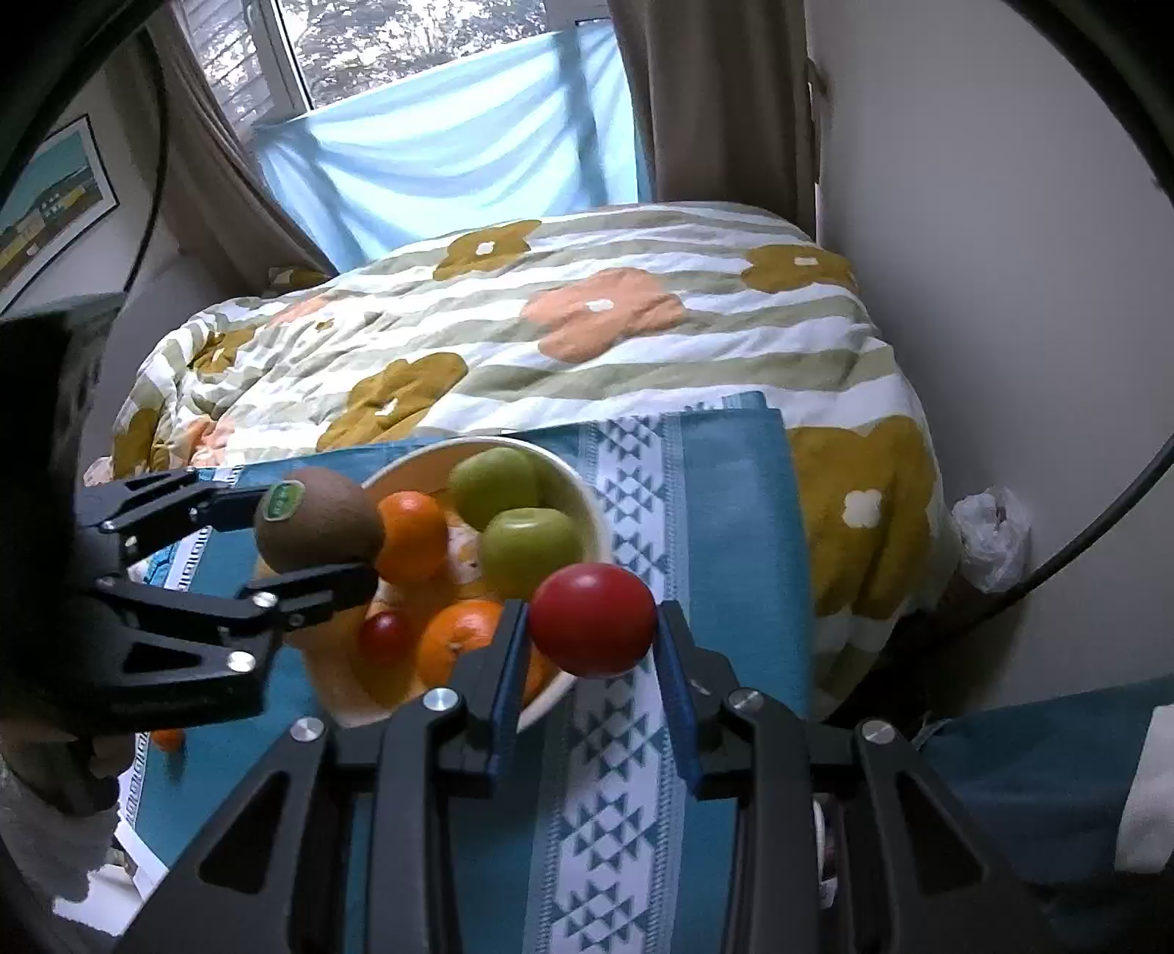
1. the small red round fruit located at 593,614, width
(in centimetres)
About 3.2 cm, judging by the image.
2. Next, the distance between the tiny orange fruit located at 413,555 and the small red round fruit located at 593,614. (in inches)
They're about 6.5 in apart.
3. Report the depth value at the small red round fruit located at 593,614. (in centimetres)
Around 10.6 cm.
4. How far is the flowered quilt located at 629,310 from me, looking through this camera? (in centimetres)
I'd estimate 72.4 cm.
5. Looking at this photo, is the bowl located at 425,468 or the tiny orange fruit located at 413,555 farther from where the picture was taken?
The bowl.
